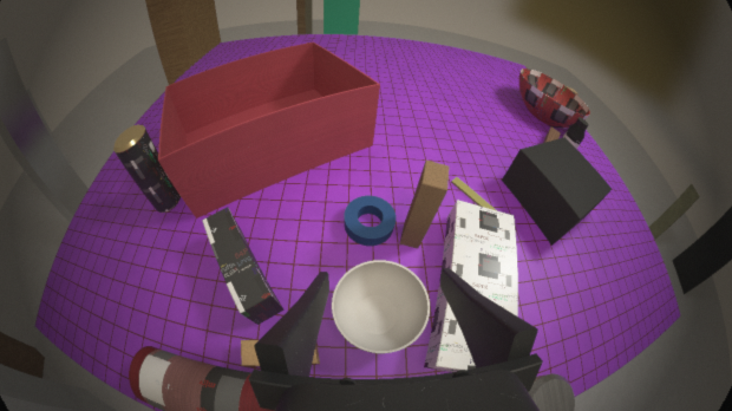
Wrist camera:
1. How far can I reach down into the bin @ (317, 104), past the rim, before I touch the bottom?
about 11.3 cm
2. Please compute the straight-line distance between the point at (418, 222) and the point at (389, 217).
about 5.3 cm
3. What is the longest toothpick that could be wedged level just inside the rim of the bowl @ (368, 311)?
about 8.7 cm
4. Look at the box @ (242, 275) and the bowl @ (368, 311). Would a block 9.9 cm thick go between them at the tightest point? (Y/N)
N
